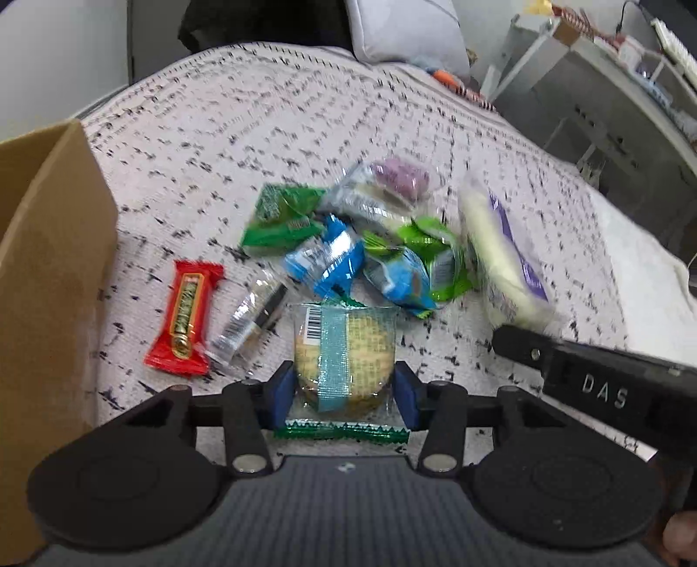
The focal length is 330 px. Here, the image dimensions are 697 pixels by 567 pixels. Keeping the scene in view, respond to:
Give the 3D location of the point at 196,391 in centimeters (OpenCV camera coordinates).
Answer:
(-7.5, 5.1, 14.6)

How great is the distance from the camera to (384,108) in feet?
1.148

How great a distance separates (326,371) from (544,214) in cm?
30.1

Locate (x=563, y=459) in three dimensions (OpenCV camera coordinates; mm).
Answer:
(47, 36, 51)

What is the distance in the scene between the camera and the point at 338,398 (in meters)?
0.128

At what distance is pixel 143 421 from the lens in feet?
0.243

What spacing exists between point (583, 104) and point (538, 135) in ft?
0.584

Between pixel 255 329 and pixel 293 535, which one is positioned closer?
pixel 293 535

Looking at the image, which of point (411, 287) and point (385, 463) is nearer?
point (385, 463)

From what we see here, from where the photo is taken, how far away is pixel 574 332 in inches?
8.38

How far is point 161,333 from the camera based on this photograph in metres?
0.151

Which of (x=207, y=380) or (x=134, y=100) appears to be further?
(x=134, y=100)

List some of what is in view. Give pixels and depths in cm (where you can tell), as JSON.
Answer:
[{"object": "small clear-wrapped stick", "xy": [251, 321]}, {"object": "round cracker pack", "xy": [344, 349], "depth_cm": 13.7}, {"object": "red candy bar", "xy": [185, 312], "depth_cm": 15.5}, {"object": "cardboard box", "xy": [52, 262]}]

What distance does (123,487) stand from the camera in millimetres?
43

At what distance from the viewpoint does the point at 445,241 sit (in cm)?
19.3

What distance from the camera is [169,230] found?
0.194 meters

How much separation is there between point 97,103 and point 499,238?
1527mm

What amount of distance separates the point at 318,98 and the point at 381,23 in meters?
0.212
